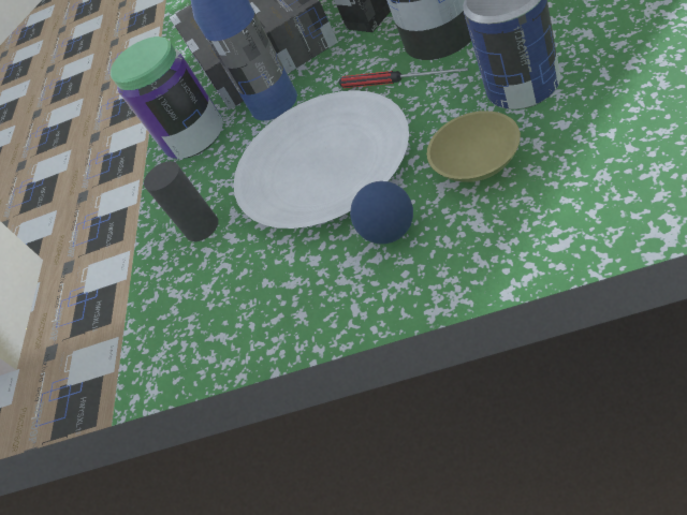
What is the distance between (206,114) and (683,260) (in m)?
0.643

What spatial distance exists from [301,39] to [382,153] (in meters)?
0.234

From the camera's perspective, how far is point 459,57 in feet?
2.602

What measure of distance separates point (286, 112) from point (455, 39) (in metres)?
0.203

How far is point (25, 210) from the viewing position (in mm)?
2559

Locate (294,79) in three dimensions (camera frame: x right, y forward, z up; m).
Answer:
(-0.059, 0.882, 0.216)

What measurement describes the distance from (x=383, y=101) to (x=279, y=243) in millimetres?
190

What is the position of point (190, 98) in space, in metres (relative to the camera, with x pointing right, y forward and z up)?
(-0.171, 0.811, 0.178)

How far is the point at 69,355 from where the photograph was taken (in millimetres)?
2023

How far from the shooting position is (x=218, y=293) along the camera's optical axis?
704mm

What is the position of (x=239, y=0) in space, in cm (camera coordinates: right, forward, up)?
(-10.7, 75.2, 26.6)

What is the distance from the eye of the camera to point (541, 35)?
0.650 m

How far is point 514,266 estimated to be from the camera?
0.598 m

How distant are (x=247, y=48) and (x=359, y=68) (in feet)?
0.460

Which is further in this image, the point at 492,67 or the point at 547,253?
the point at 492,67

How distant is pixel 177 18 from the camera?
95.5 centimetres

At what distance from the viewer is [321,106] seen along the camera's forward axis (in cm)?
80.3

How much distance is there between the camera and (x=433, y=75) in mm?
790

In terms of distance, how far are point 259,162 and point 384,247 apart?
202 millimetres
